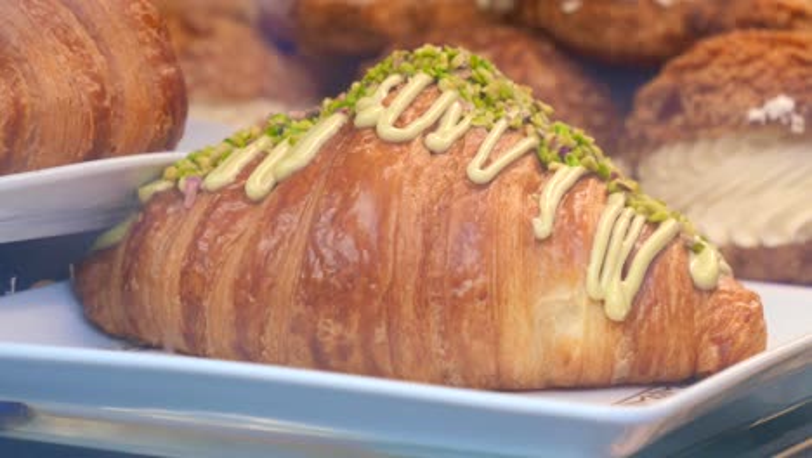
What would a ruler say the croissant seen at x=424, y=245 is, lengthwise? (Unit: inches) about 6.1 in
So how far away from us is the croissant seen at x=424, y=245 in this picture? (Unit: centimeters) about 51.2 cm
